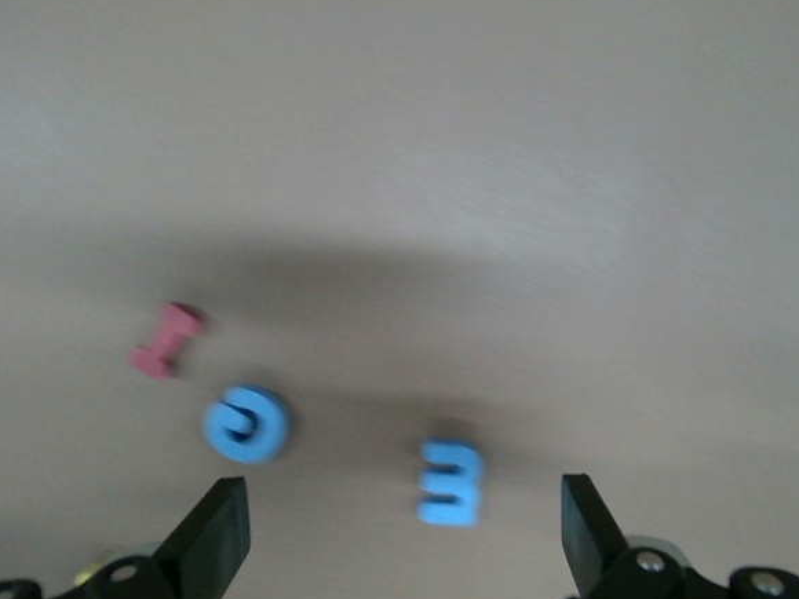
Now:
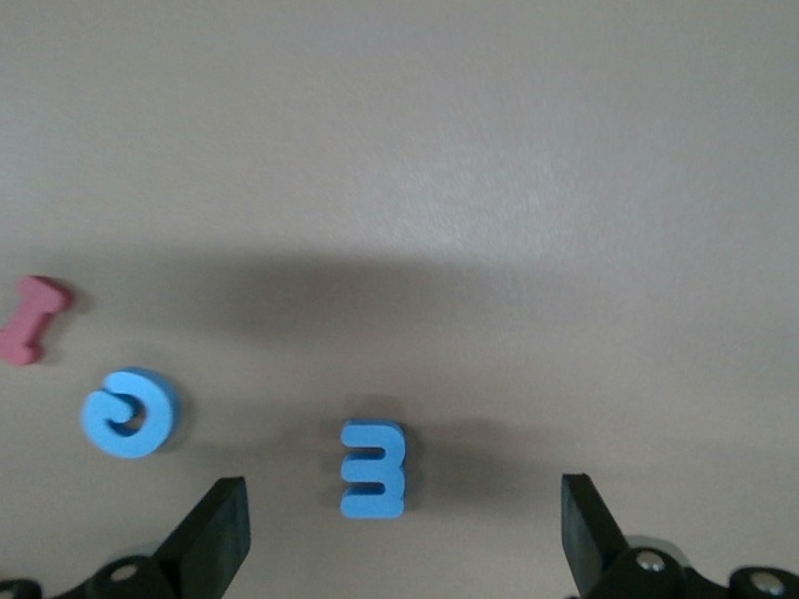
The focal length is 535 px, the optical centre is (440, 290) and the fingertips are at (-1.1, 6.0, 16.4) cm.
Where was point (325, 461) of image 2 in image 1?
[409, 473]
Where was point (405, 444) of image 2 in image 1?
[482, 464]
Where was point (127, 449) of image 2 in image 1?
[244, 455]
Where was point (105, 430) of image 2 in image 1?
[226, 438]
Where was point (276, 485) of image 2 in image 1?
[368, 492]
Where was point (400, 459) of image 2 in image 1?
[475, 476]
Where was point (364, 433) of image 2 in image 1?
[444, 451]
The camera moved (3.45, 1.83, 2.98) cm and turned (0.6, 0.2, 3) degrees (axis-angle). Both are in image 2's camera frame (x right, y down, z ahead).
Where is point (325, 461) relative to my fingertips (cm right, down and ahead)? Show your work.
Match in image 1: (409, 473)
Lens distortion: small
Corrected for the turn = (409, 473) rotated by (-0.6, -0.2, -3) degrees = (417, 481)
Shift in x = 417 − 325 = 92 px
Pixels from centre = 417 − 440 = -23 px
Depth = (focal length × move right − pixels from centre × move ahead) / shift = (535 × 3.45 − (-23) × 2.98) / 92 = (1845.75 − (-68.54)) / 92 = 1914.29 / 92 = 20.8 cm
Right of the camera ≈ -4.6 cm
Down from the camera ≈ 6.8 cm
Offset = (right, down, depth) − fingertips = (-4.6, 6.8, 20.8) − (-1.1, 6.0, 16.4) = (-3.5, 0.8, 4.4) cm
Is that point where the fingertips would close? no
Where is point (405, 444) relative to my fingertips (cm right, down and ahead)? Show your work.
Match in image 1: (482, 464)
Lens distortion: small
Corrected for the turn = (482, 464) rotated by (-0.6, -0.2, -3) degrees = (489, 468)
Shift in x = 489 − 405 = 84 px
Pixels from centre = 489 − 440 = 49 px
Depth = (focal length × move right − pixels from centre × move ahead) / shift = (535 × 3.45 − 49 × 2.98) / 84 = (1845.75 − 146.02) / 84 = 1699.73 / 84 = 20.2 cm
Right of the camera = (x − centre x) × depth / focal length = (405 − 440) × 20.2 / 535 = -1.3 cm
Down from the camera = (y − centre y) × depth / focal length = (444 − 290) × 20.2 / 535 = 5.8 cm
Offset = (right, down, depth) − fingertips = (-1.3, 5.8, 20.2) − (-1.1, 6.0, 16.4) = (-0.2, -0.2, 3.8) cm
Is that point where the fingertips would close? no
